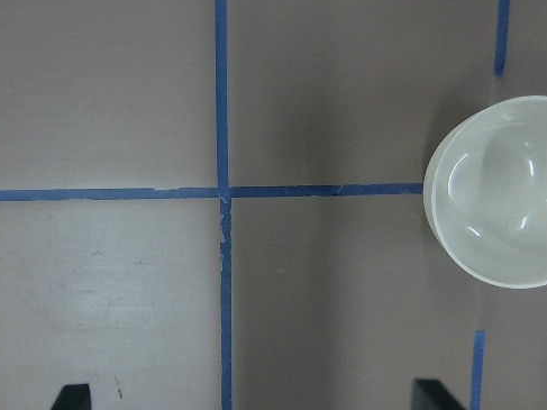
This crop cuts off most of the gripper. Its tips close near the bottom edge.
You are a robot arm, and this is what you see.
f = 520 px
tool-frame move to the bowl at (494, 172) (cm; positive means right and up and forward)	[24, 5, 31]
